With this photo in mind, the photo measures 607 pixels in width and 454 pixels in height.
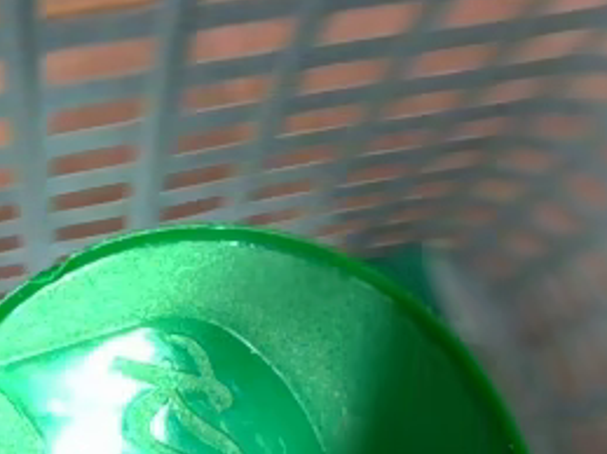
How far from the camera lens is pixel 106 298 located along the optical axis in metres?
0.078

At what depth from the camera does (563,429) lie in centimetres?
36.2

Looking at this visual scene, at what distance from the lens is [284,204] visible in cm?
29.5

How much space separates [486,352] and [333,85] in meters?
0.201

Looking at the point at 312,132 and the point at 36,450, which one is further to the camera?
the point at 312,132

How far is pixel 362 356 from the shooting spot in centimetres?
8.0

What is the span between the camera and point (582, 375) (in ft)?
1.146

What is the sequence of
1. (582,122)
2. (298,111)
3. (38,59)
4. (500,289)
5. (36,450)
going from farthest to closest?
(500,289) > (582,122) > (298,111) > (38,59) > (36,450)

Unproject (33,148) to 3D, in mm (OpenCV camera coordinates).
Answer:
(-73, -21, 200)

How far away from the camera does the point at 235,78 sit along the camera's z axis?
0.205m

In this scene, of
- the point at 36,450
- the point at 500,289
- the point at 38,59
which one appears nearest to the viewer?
the point at 36,450

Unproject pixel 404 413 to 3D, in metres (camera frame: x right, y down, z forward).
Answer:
(0.010, 0.019, 0.079)

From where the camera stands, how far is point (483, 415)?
79 millimetres

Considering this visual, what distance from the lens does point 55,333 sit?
7.6 cm

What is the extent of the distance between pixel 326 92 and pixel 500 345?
201mm

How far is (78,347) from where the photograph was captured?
0.076m

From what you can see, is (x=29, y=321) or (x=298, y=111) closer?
(x=29, y=321)

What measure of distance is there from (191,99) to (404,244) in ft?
0.642

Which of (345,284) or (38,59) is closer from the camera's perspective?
(345,284)

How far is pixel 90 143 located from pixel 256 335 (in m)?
0.145

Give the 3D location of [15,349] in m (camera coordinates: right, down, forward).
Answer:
(-0.030, 0.013, 0.076)
